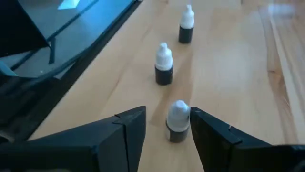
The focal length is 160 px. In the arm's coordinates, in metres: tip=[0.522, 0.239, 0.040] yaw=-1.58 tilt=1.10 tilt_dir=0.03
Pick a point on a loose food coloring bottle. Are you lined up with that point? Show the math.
Loose food coloring bottle: at (178, 121)
Where the gripper would land if lowered vertically: (170, 115)
Gap right in the image ~ 0.005 m
Gap up in the image ~ -0.004 m
Image right, in the arm's axes = (cos(yaw), sin(yaw)) = (cos(-1.58), sin(-1.58)) = (-0.009, -1.000)
Image up, in the arm's axes = (-sin(yaw), cos(yaw)) = (1.000, -0.009)
Move = gap right * image right + gap up * image up = 0.005 * (-0.009, -1.000) + (-0.004) * (1.000, -0.009) = (-0.004, -0.005) m
Target = tip + move = (0.522, 0.239) + (-0.004, -0.005) = (0.518, 0.234) m
Distance to move = sqrt((-0.004)**2 + (-0.005)**2) = 0.006 m
Lined up (within 0.02 m)? 0.006 < 0.02, so yes
